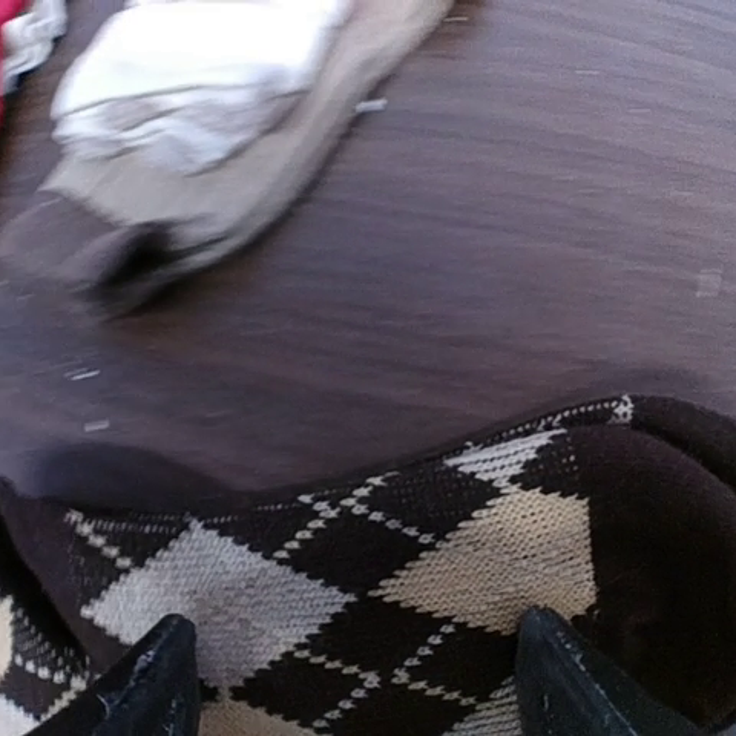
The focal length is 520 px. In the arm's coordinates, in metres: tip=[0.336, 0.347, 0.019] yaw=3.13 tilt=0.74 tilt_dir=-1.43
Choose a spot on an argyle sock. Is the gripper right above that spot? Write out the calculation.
Argyle sock: pixel (354, 606)
Where the gripper would land: (359, 643)
Offset right in the picture ≈ -0.001 m
Offset up in the picture ≈ 0.008 m
Picture right, in the arm's axes = (cos(yaw), sin(yaw)) = (cos(3.13), sin(3.13)) = (-1.000, 0.012)
Picture up, in the arm's axes = (-sin(yaw), cos(yaw)) = (-0.012, -1.000)
Move = offset right × picture right + offset up × picture up = -0.001 × (-1.000, 0.012) + 0.008 × (-0.012, -1.000) = (0.001, -0.008) m
Target = tip + move = (0.336, 0.347) + (0.001, -0.008) = (0.337, 0.339) m
Distance to move = √(0.001² + (-0.008)²) = 0.008 m
Lined up (within 0.02 m)? 0.008 < 0.02, so yes
